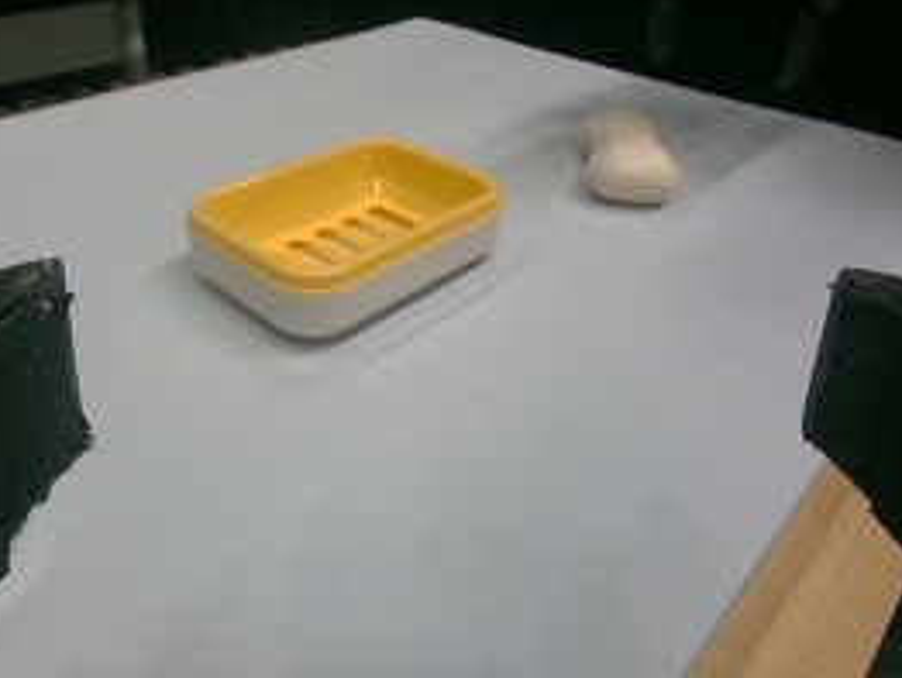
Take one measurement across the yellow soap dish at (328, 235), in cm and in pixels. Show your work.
Actual size ≈ 13.6 cm
Opposite edges: (216, 282), (495, 183)
Size in pixels = √((495 - 216)² + (282 - 183)²) = 296 px
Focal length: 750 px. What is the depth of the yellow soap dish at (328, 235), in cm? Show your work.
Distance from the camera = focal length · actual size / size in pixels = 750 · 13.6 / 296 = 34.5 cm
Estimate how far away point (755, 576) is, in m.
0.220
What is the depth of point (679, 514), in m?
0.235
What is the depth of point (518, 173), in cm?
45.4
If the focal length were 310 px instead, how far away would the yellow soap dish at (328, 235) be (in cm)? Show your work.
Distance from the camera = focal length · actual size / size in pixels = 310 · 13.6 / 296 = 14.2 cm
